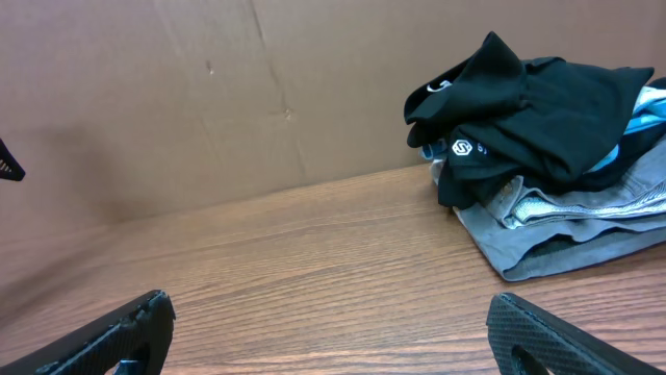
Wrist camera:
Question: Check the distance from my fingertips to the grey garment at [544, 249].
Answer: About 31.0 cm straight-line.

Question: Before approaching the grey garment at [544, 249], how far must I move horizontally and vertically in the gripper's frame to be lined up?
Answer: The gripper should go 20.6 cm to the right and 11.9 cm down.

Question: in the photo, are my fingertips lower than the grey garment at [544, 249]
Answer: Yes.

